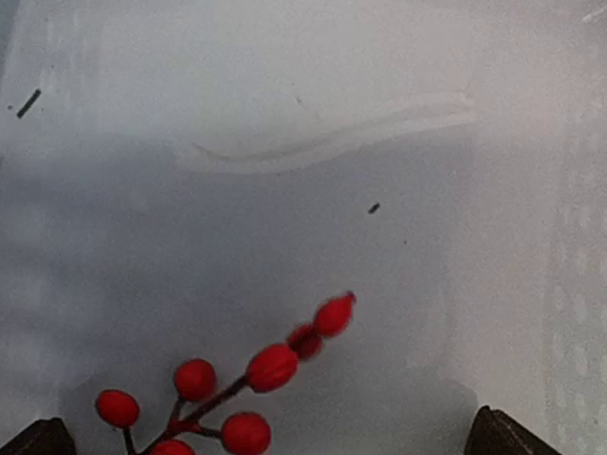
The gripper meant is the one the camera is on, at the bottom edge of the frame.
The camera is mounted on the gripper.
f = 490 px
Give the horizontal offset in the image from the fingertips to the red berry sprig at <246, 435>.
left: 0.2 in
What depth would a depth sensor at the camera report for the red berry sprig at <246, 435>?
about 3.7 in
